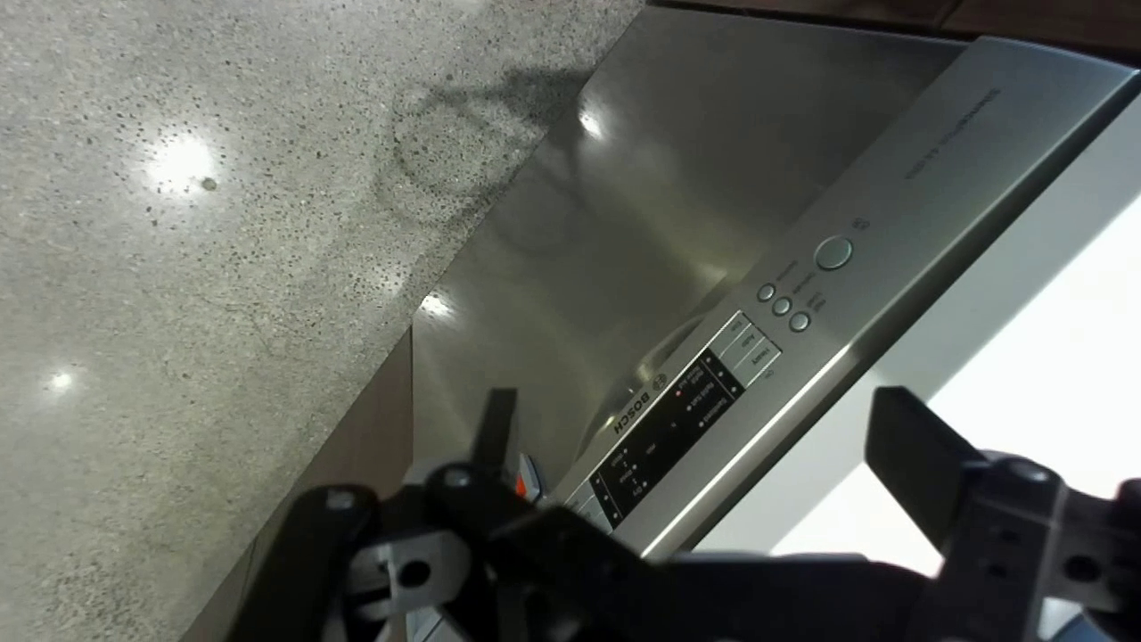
[request] Work out how far the dark display at column 695, row 402 is from the large round silver button at column 833, row 251. Answer in mm. Just the number.
[reply] 119
[request] Give the depth of the large round silver button at column 833, row 251 relative to the camera. Answer in mm. Just the number.
[reply] 371
[request] What is the longest dimension of the dark display at column 695, row 402? Answer in mm. Just the number.
[reply] 119
